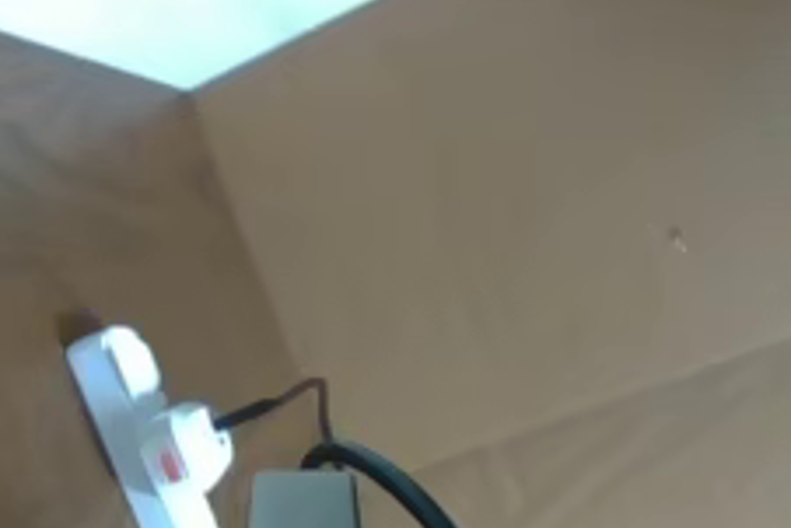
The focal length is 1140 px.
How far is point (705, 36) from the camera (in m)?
0.94
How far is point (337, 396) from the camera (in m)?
1.08
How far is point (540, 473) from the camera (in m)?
1.05
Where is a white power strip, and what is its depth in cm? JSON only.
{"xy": [166, 449], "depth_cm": 65.5}
